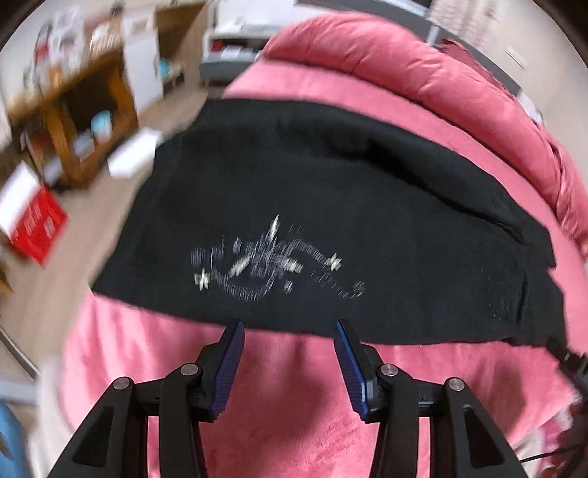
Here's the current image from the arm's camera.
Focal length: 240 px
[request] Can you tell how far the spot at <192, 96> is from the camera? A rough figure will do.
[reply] Around 131 cm
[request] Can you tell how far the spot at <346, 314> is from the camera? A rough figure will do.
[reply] Around 20 cm
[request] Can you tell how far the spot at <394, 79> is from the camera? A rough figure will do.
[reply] Around 49 cm
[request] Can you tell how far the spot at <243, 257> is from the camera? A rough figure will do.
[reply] Around 20 cm
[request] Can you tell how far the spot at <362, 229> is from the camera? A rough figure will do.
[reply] Around 24 cm
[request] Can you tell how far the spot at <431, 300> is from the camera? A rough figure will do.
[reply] Around 21 cm
